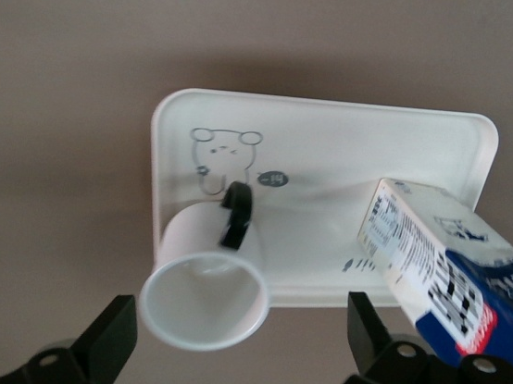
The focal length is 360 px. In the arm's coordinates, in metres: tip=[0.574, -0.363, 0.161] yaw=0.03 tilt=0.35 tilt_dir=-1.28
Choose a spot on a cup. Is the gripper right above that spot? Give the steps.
Cup: pixel (205, 296)
Spot straight below the gripper: (236, 158)
Gap right in the picture ≈ -0.037 m
Gap up in the picture ≈ -0.125 m
Picture right, in the arm's axes = (cos(yaw), sin(yaw)) = (cos(0.03), sin(0.03)) = (1.000, 0.030)
Picture up, in the arm's axes = (-sin(yaw), cos(yaw)) = (-0.030, 1.000)
Move = gap right × picture right + gap up × picture up = -0.037 × (1.000, 0.030) + (-0.125) × (-0.030, 1.000) = (-0.033, -0.126) m
New position = tip + move = (0.574, -0.363) + (-0.033, -0.126) = (0.541, -0.489) m
Length of the move = √((-0.033)² + (-0.126)²) = 0.130 m
Lined up (within 0.02 m)? 0.130 ≥ 0.02, so no
